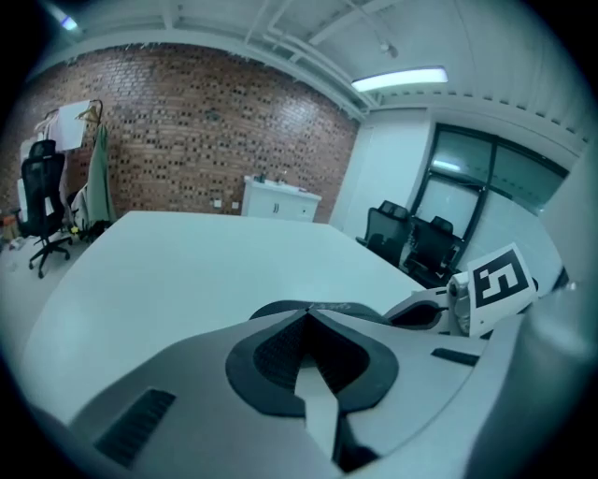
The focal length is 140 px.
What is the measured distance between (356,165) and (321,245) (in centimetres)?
245.6

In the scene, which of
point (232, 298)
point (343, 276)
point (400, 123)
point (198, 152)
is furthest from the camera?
point (400, 123)

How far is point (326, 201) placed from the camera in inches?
102.90

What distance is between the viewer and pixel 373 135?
6.441ft

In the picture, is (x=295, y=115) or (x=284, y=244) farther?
(x=295, y=115)

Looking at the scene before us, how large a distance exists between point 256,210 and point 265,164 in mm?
712

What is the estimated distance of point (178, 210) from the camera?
4.666 ft

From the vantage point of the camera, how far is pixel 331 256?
38.1cm

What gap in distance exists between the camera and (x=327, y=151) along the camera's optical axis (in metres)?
2.12

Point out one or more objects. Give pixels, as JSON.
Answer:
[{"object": "case", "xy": [322, 307]}]

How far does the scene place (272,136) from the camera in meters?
1.61

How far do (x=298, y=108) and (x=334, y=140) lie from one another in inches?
32.08

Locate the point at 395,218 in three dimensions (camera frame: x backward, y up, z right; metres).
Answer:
(-1.308, 0.218, 0.936)

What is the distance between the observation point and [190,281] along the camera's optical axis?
17.9 centimetres

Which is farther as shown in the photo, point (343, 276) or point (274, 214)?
point (274, 214)

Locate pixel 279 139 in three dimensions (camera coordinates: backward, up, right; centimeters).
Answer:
(-168.4, 135.8, -33.7)

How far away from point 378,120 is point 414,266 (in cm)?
243.6

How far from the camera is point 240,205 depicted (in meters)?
1.84
